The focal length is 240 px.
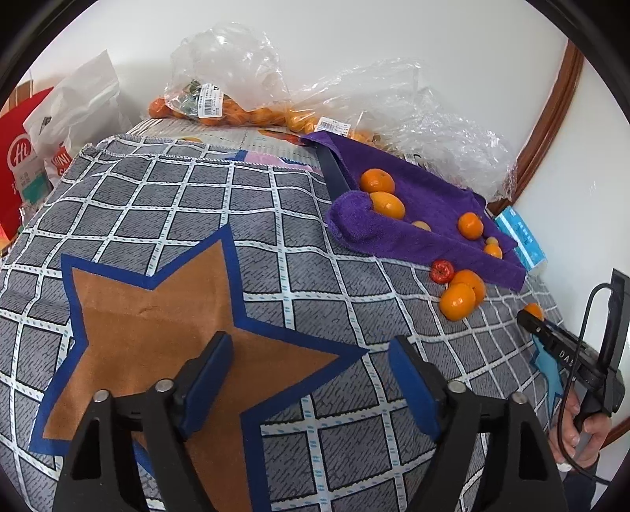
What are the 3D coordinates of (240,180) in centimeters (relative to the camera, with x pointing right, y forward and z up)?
(-6.6, 20.8, 8.7)

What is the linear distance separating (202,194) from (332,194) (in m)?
0.125

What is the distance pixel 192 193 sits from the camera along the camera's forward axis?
178mm

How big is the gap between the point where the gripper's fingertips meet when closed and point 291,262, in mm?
51

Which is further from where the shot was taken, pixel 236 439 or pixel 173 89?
pixel 173 89

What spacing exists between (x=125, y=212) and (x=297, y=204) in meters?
0.143

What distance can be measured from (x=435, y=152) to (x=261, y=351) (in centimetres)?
45.0

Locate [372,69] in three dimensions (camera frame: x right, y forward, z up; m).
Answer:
(0.106, 0.295, 0.350)

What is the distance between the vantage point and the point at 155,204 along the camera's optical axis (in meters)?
0.157

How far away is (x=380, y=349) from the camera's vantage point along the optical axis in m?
0.139

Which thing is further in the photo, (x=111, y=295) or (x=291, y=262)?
(x=291, y=262)

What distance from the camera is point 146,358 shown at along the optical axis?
0.089m

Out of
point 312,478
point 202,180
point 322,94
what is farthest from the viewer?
point 322,94

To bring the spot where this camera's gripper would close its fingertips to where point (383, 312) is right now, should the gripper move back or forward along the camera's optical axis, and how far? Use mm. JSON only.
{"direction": "forward", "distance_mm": 31}

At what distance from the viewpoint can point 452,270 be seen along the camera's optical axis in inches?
7.93

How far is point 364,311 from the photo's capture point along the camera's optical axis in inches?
6.20

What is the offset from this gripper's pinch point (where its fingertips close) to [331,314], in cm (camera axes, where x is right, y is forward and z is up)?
(1.3, 1.5, 1.0)

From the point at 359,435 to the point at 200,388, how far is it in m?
0.078

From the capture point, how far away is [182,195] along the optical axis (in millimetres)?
173

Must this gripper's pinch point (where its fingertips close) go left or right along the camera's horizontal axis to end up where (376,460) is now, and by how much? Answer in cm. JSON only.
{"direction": "right", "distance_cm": 3.3}

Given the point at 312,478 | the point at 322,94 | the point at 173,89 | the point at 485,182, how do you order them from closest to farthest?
the point at 312,478
the point at 173,89
the point at 322,94
the point at 485,182

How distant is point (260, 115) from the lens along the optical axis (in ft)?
1.055

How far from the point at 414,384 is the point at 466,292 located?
0.429ft

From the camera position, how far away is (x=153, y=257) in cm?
12.6

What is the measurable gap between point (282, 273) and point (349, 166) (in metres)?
0.225

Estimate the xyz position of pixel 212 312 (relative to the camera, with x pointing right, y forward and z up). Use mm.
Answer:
(-51, 119, -20)
